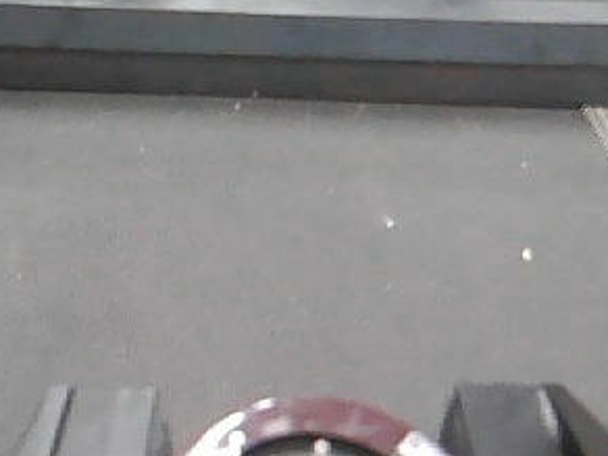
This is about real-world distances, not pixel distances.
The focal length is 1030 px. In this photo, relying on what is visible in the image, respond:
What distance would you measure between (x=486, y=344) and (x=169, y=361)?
180 mm

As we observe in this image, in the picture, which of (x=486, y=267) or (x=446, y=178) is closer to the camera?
(x=486, y=267)

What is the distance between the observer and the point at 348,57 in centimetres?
79.4

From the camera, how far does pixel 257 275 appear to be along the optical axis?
2.086 feet

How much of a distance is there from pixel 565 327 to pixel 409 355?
98mm

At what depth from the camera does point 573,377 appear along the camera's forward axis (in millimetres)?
576

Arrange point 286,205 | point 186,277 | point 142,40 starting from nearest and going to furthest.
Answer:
point 186,277
point 286,205
point 142,40

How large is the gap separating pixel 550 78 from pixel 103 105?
1.155 feet

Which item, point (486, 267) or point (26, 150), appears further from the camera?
point (26, 150)

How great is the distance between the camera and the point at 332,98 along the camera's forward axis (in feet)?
2.685

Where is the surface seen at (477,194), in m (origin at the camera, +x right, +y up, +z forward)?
(0.122, 0.023, 0.720)

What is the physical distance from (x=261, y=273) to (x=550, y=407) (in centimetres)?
53.2

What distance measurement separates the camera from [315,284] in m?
0.633

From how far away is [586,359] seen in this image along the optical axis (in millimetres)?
589

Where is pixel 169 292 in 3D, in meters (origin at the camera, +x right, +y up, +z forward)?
(-0.080, -0.039, 0.620)

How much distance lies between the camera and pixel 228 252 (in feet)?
2.144

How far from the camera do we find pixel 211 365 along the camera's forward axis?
571 mm

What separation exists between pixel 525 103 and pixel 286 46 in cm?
19.9

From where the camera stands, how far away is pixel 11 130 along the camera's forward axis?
76.0 cm

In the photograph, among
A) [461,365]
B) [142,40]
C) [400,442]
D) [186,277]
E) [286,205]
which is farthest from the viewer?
[142,40]

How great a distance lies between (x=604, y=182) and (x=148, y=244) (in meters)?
0.328

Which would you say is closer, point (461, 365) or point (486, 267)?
point (461, 365)

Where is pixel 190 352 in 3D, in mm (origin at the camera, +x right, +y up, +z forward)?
(-63, -70, 580)
